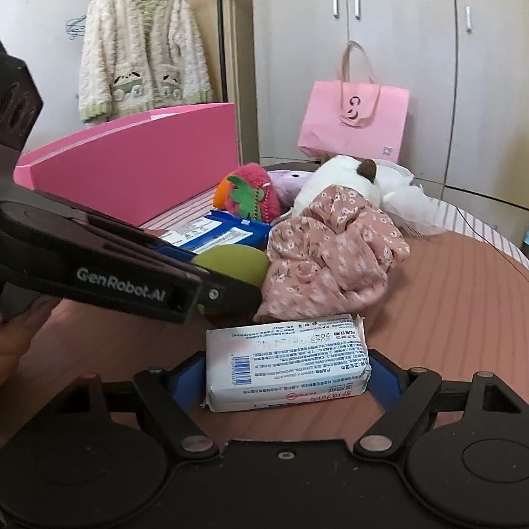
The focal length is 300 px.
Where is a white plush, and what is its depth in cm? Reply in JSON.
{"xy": [338, 179], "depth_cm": 22.6}
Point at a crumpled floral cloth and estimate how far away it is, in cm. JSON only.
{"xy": [330, 256], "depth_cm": 16.5}
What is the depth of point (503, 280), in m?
0.225
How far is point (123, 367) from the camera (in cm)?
15.7
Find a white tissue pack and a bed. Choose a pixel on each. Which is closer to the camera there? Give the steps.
White tissue pack: at (287, 366), depth ≈ 12.4 cm
Bed: at (444, 309), depth ≈ 19.5 cm
Comparison: 12.4 < 19.5
Closer to the camera: white tissue pack
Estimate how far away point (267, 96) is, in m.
0.955
